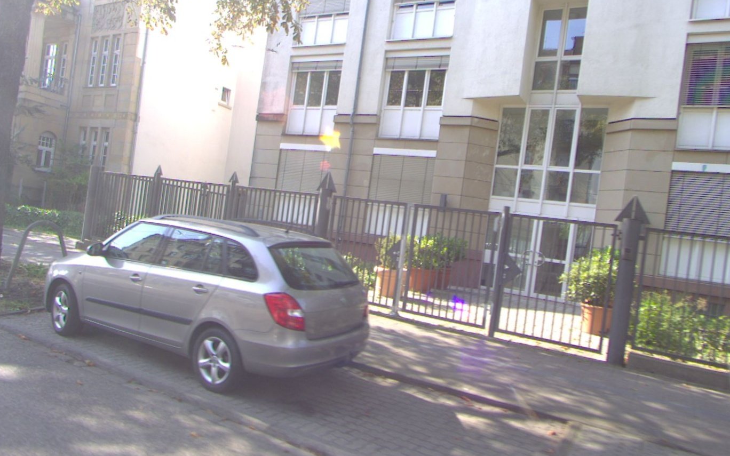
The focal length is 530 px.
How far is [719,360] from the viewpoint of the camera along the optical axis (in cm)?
731

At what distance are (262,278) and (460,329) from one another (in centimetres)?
496

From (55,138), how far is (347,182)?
52.9 ft

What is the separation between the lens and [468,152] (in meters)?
15.0

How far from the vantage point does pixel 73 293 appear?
19.6 feet

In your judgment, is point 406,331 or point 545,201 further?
point 545,201

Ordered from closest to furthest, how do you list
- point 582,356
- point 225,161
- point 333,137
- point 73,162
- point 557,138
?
point 582,356
point 557,138
point 333,137
point 73,162
point 225,161

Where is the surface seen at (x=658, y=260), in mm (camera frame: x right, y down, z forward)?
(6990, 741, 12420)

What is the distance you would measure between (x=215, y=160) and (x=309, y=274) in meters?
23.9

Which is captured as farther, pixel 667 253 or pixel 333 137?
pixel 333 137

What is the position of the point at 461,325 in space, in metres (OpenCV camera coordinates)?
(1.64, 1.58, 8.90)

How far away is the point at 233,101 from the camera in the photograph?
27890 millimetres

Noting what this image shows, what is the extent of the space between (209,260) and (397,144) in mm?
11723

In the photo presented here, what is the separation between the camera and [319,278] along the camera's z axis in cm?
489

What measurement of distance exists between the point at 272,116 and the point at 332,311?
1467cm

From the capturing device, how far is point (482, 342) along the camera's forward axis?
7929mm

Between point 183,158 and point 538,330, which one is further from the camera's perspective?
point 183,158

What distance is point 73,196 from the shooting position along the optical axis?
22.5 metres

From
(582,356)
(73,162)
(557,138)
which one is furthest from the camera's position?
(73,162)

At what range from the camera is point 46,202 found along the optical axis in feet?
72.0

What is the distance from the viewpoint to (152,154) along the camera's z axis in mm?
24029

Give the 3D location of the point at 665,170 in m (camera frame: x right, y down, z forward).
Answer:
(7.19, -1.32, 12.48)

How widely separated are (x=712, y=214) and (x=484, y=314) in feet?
20.1
